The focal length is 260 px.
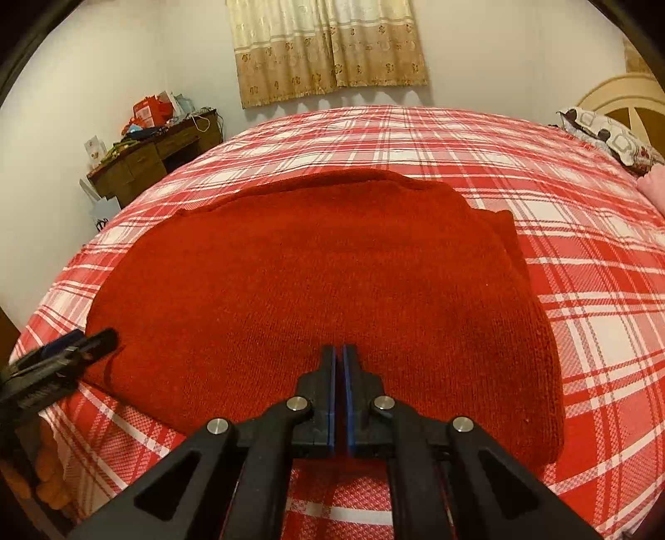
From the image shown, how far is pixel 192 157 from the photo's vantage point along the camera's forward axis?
5.627ft

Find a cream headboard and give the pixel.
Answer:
[624, 95]

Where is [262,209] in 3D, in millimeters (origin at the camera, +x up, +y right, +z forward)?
(76, -72, 240)

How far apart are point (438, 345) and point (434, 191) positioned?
158 mm

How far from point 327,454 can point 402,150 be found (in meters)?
0.42

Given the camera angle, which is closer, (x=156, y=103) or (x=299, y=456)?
(x=299, y=456)

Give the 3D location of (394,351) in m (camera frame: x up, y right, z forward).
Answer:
(-0.031, 0.029, 0.117)

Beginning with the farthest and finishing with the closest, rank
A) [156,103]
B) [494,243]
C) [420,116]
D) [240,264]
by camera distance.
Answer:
[156,103], [420,116], [240,264], [494,243]

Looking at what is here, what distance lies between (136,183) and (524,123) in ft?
7.02

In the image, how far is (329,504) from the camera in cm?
7.7

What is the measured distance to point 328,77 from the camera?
1410 millimetres

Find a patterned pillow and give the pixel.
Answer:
(610,136)

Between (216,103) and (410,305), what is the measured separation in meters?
2.54

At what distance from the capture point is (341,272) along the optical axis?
6.35 inches

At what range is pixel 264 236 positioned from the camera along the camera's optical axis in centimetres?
20.6

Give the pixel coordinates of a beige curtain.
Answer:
(328, 45)

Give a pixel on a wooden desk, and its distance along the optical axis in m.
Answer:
(154, 158), 1.264 m

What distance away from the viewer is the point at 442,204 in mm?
197

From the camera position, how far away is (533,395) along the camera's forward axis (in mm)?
84

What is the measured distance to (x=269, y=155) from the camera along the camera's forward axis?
46.0 cm

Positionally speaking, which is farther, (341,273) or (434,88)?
(434,88)
